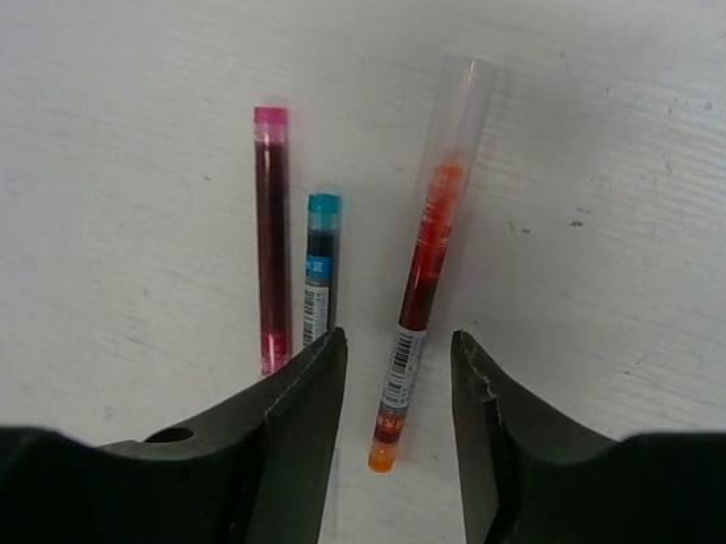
Query: Could you estimate how far the orange cap at (384, 453) is from the fingertips of the gripper?
Result: roughly 0.06 m
Query: Camera distance of the pen at (466, 79)?
Result: roughly 0.15 m
Query: Estimate how far the pen at (466, 79) sits to the left or right of the gripper tips.
Result: right by 0.02 m
